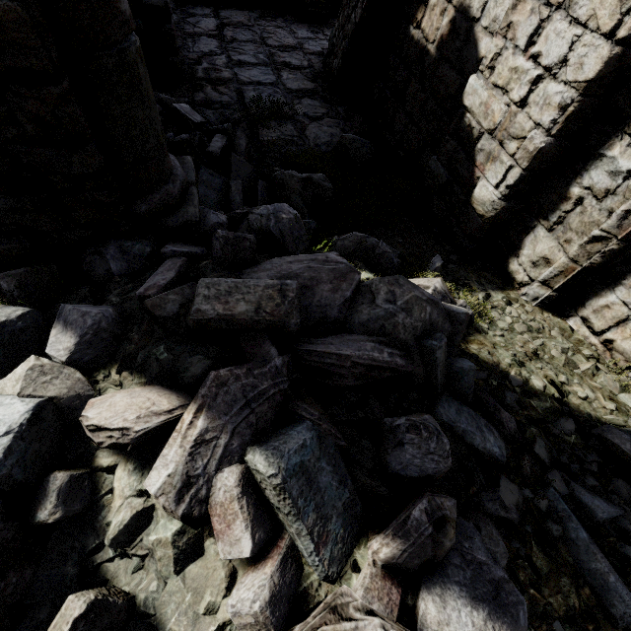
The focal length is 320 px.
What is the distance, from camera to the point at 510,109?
3180mm

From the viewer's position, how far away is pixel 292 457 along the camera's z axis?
59.6 inches

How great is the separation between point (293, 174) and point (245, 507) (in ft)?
13.1

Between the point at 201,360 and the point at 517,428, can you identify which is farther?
the point at 517,428

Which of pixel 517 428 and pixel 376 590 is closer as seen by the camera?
pixel 376 590

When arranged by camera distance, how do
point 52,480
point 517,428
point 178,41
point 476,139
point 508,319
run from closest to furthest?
point 52,480
point 517,428
point 508,319
point 476,139
point 178,41

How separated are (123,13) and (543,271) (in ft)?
13.8

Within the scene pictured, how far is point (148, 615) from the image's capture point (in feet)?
4.81

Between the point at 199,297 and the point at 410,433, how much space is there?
1495mm

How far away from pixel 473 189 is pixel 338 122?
3.84 meters

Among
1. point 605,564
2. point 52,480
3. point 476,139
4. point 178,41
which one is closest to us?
point 52,480

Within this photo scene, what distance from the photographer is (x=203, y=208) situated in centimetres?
295

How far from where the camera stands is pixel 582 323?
135 inches

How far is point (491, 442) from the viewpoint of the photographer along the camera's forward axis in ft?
7.52

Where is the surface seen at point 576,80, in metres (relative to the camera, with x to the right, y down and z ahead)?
(2.14, -1.93, 2.59)

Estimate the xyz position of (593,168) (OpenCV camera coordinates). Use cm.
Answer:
(252, -134, 287)

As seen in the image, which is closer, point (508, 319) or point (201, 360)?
point (201, 360)

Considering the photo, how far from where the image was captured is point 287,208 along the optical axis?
3.10 metres

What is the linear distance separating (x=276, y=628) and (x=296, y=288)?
5.36ft

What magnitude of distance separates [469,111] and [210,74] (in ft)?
19.1

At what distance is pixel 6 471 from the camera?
1.39m

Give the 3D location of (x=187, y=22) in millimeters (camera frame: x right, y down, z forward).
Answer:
(-3260, -7488, 8055)

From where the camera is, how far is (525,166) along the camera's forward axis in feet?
10.1
